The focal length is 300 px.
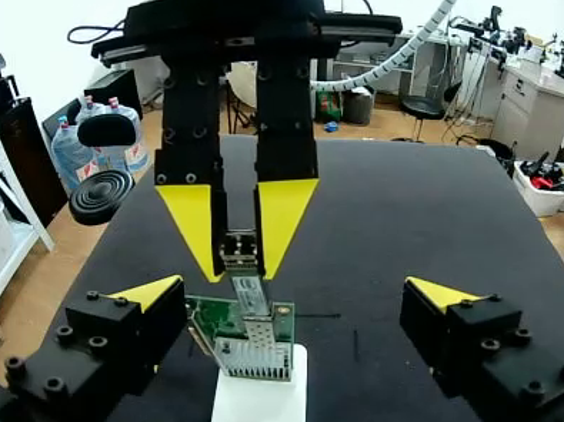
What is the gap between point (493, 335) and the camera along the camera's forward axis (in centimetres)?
6.6

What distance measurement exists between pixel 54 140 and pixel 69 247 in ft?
2.214

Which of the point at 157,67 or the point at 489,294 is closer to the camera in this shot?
the point at 489,294

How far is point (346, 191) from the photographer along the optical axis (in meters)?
0.454

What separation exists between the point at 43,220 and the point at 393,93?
10.141ft

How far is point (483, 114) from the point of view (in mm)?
2144

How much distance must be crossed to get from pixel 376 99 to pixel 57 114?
2810 millimetres

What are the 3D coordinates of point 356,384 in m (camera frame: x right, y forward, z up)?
(0.067, 0.243, -0.166)

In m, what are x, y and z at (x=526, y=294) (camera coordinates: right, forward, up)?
(0.311, 0.284, -0.122)

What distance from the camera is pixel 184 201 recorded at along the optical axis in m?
0.126

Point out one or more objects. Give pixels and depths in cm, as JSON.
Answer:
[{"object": "optical module", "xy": [242, 253], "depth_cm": 12.7}, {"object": "network port", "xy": [252, 354], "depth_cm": 19.2}, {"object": "white stand", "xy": [257, 421], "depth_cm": 21.5}]

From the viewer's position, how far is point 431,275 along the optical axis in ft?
1.079

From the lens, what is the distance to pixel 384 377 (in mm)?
245

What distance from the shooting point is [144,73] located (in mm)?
2644

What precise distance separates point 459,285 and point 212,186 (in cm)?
32.4

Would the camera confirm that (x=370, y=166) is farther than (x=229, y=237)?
Yes

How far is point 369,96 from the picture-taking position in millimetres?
2107

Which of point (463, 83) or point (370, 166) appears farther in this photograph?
point (463, 83)
